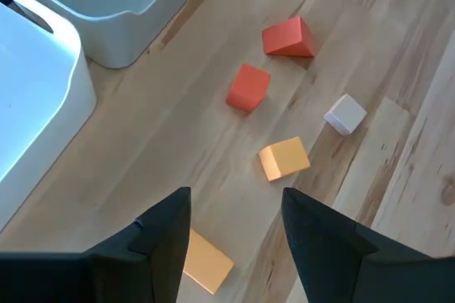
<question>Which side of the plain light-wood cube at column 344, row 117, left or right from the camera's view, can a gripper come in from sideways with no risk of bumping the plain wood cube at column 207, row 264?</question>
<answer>right</answer>
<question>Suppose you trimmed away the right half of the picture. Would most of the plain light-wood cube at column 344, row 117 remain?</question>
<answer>no</answer>
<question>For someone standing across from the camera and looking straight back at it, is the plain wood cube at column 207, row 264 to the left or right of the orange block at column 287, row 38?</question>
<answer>right</answer>
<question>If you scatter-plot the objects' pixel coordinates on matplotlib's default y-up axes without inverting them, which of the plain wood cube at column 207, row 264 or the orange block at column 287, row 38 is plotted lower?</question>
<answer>the orange block</answer>
